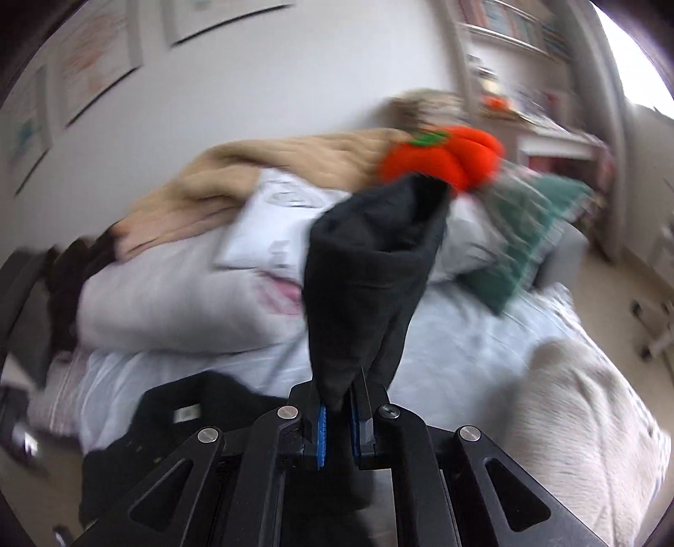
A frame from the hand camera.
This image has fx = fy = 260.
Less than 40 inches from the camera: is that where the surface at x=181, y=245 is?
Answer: Yes
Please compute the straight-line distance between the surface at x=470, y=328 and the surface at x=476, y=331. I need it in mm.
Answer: ~14 millimeters
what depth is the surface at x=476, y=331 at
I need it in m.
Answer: ~0.453 meters
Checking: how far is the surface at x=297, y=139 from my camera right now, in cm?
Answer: ~74.9 centimeters
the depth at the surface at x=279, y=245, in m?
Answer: ~0.510 meters
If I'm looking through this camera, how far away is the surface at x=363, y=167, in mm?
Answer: ~784 millimeters
